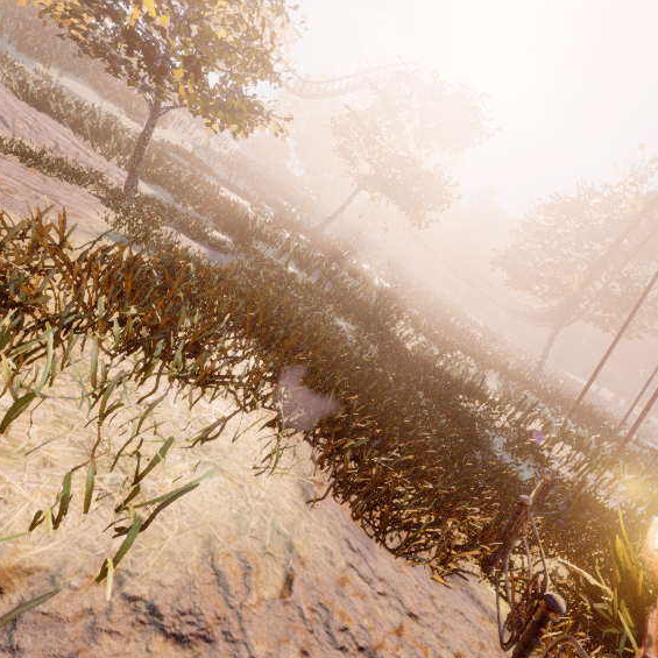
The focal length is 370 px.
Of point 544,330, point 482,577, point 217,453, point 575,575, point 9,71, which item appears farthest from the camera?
point 544,330

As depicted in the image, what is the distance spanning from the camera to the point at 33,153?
30.8 feet

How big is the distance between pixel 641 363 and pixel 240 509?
81.1 meters

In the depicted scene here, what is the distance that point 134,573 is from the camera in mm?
1585

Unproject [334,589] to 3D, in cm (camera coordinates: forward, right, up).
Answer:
(230, 4, -159)

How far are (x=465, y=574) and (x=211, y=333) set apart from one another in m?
3.96

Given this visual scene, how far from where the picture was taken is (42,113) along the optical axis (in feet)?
42.7

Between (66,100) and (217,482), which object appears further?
(66,100)

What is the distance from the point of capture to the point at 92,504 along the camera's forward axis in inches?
67.1

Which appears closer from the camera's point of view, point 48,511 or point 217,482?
point 48,511

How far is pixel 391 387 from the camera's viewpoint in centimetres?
801

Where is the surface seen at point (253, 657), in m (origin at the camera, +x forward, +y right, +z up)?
(1.61, -0.32, -1.40)

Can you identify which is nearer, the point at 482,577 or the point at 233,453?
the point at 233,453

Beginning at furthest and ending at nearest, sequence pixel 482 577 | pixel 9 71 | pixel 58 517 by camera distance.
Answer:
pixel 9 71 > pixel 482 577 > pixel 58 517

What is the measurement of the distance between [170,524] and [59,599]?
0.55 meters

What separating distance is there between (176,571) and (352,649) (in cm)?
106

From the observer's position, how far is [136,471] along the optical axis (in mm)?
1915

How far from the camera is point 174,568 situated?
67.4 inches

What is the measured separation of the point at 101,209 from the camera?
27.6 feet

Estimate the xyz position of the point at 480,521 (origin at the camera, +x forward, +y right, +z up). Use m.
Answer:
(5.32, 2.18, -2.76)

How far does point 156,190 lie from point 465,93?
25.3m

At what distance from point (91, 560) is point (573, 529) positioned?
959 centimetres

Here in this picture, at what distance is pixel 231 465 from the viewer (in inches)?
100
